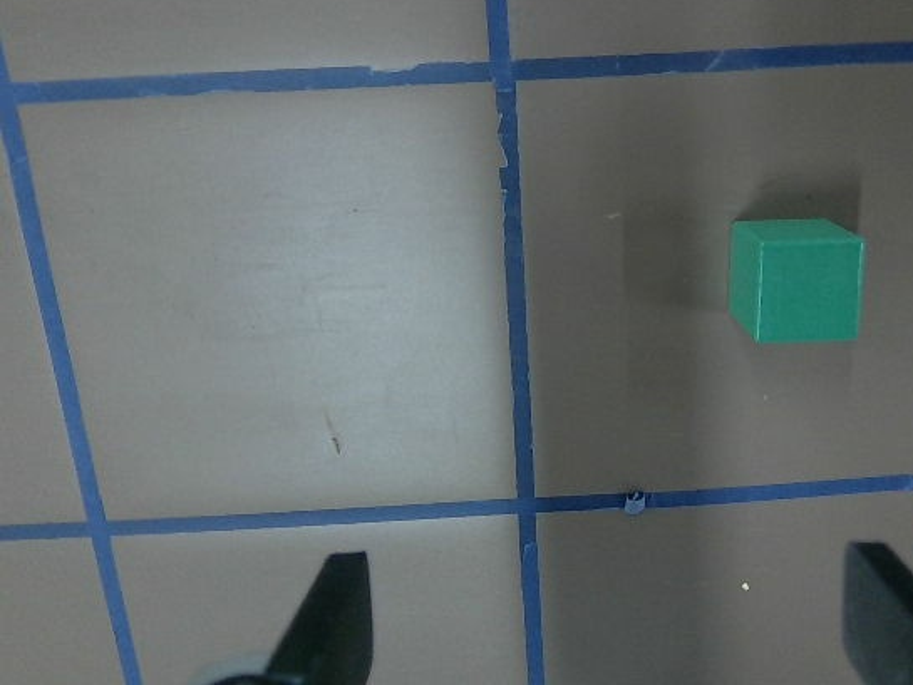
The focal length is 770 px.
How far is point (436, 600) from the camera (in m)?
0.460
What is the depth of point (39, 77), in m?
0.371
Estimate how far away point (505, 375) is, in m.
0.422
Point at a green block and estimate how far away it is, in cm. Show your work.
Position in the image: (794, 280)
Opposite edges: (729, 280), (863, 280)
Span in pixels = 863 - 729 = 134 px
True span ≈ 6.4 cm
Depth = focal length * true span / span in pixels = 770 * 6.4 / 134 = 36.8 cm
